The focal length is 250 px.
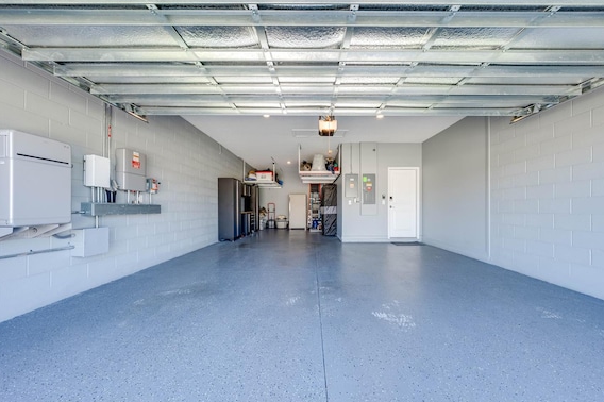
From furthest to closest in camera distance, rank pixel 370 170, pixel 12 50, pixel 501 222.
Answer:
pixel 370 170 > pixel 501 222 > pixel 12 50

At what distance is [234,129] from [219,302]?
14.5ft

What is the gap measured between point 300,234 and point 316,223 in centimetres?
218

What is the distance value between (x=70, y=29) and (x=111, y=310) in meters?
2.58

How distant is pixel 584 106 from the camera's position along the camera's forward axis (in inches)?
118

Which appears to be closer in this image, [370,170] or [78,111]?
[78,111]

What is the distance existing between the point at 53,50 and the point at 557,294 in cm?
598

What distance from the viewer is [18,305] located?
2.50 meters

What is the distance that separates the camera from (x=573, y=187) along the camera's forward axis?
308 cm

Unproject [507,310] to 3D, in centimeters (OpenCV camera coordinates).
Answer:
(211, 112, 241)

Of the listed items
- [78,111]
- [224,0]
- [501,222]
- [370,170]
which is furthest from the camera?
[370,170]

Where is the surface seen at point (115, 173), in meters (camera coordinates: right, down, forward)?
(-2.69, -0.38, 3.76)

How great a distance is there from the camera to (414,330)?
2.02 meters

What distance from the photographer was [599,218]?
2766 mm

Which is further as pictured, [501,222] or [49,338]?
[501,222]

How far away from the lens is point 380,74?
273 centimetres

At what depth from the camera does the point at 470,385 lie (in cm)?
136

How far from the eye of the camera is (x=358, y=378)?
145 centimetres

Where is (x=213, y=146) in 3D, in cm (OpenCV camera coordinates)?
(-250, -154, 730)

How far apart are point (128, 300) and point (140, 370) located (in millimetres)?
1571

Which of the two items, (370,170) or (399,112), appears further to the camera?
(370,170)

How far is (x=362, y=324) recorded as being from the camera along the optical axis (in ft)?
7.02

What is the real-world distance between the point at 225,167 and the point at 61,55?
5798mm
